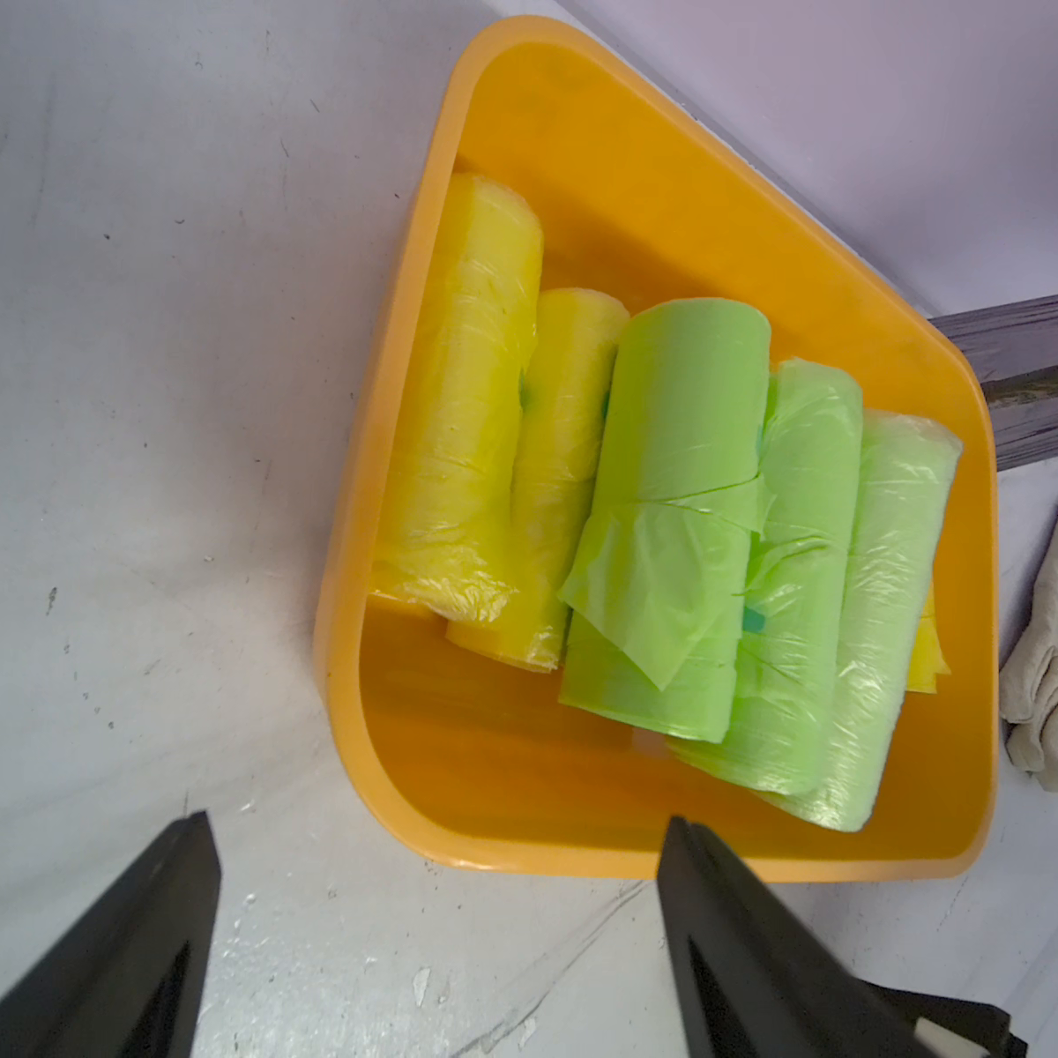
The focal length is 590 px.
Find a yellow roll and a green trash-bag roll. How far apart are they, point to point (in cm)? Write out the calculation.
Yellow roll: at (566, 383), depth: about 21.3 cm
Green trash-bag roll: at (912, 450), depth: about 21.5 cm
Gap across the image: about 12.9 cm
Depth gap = 21.5 - 21.3 = 0.2 cm
Total distance = sqrt(gap across the image^2 + depth gap^2) = sqrt(12.9^2 + 0.2^2) = 12.9 cm
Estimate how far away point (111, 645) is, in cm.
17.8
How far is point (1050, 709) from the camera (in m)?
0.471
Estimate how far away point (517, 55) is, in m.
0.190
